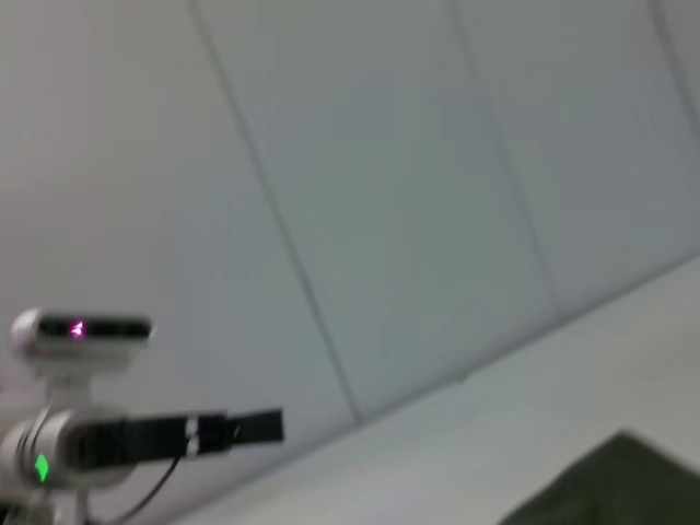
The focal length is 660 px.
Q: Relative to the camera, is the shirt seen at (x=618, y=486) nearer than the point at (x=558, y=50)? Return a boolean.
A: True
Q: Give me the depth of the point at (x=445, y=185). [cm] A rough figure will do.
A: Roughly 100 cm
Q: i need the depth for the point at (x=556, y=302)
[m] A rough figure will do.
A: Roughly 1.07 m
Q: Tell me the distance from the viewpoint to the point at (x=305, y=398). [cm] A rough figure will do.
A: Roughly 93 cm
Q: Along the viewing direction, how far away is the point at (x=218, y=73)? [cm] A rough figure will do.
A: Roughly 89 cm
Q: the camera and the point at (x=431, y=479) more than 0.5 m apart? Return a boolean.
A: True
